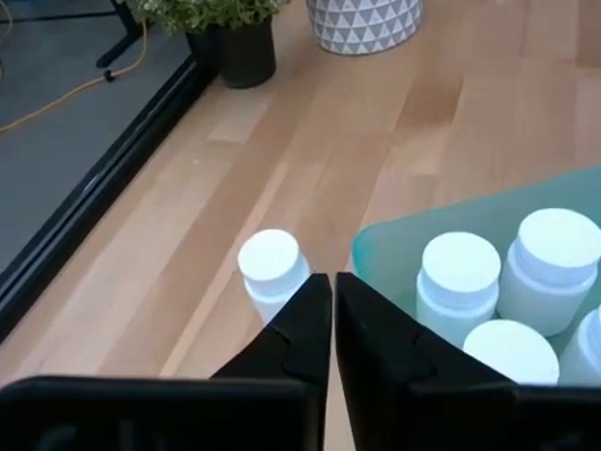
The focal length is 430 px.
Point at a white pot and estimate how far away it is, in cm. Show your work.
Pixel: (367, 8)
Opposite edges: (310, 15), (421, 15)
Apparent span = 421 − 310 = 111 px
Real span ≈ 12.1 cm
Depth = focal length × real span / apparent span = 430 × 12.1 / 111 = 46.9 cm
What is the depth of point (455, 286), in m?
0.196
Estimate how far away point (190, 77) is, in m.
0.508
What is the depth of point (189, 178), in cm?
40.5
